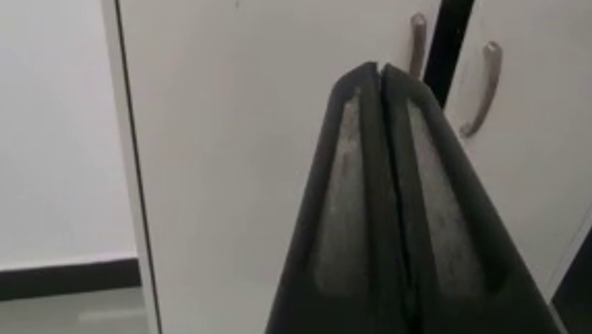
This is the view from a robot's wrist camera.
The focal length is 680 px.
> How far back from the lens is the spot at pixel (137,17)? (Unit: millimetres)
Its depth is about 399 millimetres.
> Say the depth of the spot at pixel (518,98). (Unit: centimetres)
52.0 centimetres from the camera.
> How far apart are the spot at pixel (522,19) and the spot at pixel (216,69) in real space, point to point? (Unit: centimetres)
Just about 21.5 centimetres.
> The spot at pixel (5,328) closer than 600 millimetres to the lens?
no
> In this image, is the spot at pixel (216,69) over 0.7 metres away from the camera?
no
